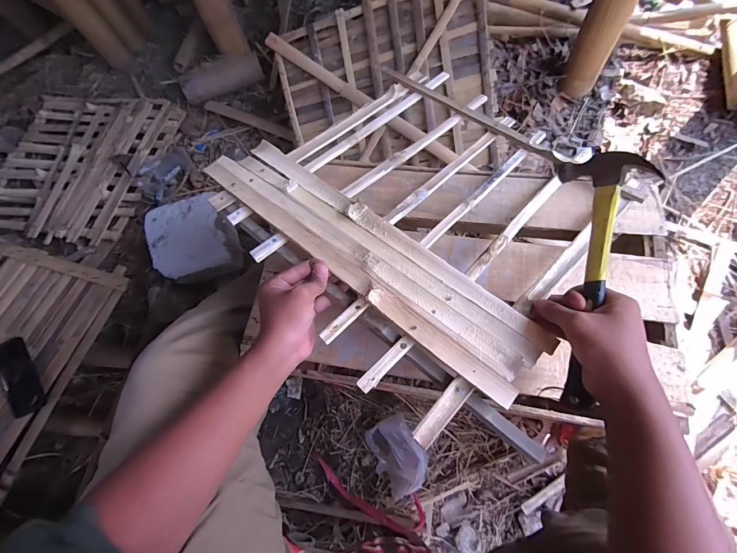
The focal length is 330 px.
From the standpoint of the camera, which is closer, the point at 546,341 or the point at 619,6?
the point at 546,341

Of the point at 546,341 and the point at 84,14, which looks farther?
the point at 84,14

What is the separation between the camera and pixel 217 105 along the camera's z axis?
1067 millimetres

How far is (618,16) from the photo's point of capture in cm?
80.9

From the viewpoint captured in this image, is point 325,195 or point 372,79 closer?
point 325,195

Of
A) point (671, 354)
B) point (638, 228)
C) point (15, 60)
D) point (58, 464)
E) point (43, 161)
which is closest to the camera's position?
point (671, 354)

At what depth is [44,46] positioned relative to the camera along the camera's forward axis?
1.192 m

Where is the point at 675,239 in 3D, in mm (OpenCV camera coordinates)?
(774, -94, 836)

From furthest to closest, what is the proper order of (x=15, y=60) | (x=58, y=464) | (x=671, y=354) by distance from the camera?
(x=15, y=60), (x=58, y=464), (x=671, y=354)

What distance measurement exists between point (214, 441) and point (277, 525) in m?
0.194

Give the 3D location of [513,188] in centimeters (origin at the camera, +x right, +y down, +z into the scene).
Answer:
(23.3, -14.2, 53.2)

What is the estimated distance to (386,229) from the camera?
0.457 metres

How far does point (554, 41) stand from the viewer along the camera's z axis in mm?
977

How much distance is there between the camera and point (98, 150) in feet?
3.295

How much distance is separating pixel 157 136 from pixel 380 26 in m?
0.743

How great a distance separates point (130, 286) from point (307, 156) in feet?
2.040

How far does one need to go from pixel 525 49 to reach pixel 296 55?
2.428 feet

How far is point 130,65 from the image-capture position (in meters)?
1.140

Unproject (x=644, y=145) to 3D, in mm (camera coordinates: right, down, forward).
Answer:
(767, -363, 921)

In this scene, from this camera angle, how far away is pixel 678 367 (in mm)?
422

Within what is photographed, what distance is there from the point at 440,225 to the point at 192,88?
102.6cm

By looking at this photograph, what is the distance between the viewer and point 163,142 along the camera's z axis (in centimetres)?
103.8

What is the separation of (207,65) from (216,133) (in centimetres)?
21.7
